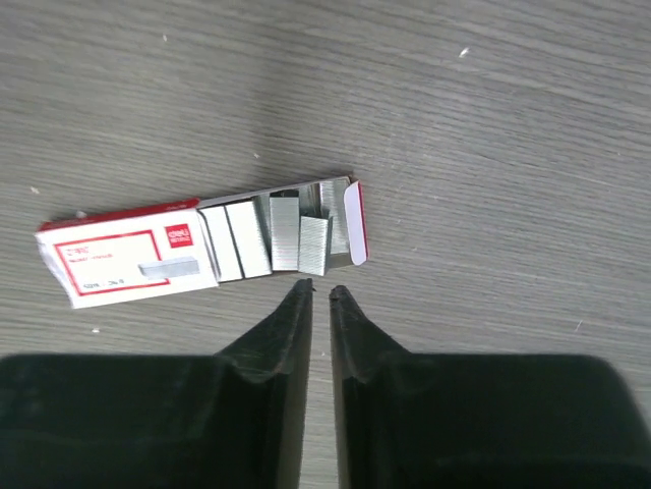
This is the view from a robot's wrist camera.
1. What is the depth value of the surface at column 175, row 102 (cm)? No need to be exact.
15 cm, roughly.
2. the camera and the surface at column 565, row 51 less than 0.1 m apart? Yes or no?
No.
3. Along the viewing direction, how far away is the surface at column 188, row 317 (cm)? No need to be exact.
Depth: 20 cm.
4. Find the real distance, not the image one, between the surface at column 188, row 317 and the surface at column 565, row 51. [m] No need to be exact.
0.20 m
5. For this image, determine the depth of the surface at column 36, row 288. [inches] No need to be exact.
Approximately 7 in.
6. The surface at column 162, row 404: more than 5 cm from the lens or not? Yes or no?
No.
